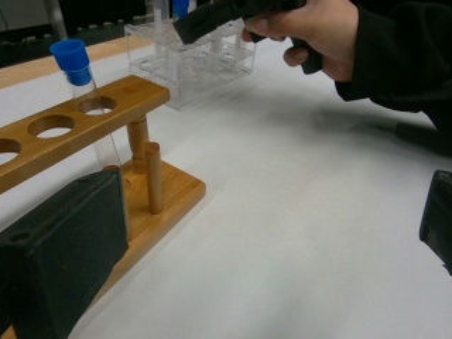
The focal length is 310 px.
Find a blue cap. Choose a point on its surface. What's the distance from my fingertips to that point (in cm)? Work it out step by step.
Where the fingertips would meet: at (270, 190), depth: about 11.4 cm
Blue cap: at (68, 50), depth: about 15.9 cm
Ahead = object depth - fingertip depth = 15.9 - 11.4 = 4.5 cm
Right of the fingertips: about -10.2 cm
Down from the fingertips: about -7.0 cm
Total distance = sqrt(ahead^2 + right^2 + down^2) = sqrt(4.5^2 + (-10.2)^2 + (-7.0)^2) = 13.2 cm
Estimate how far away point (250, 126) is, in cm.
34.4
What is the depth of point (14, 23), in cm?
145.7
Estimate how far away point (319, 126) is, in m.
0.360
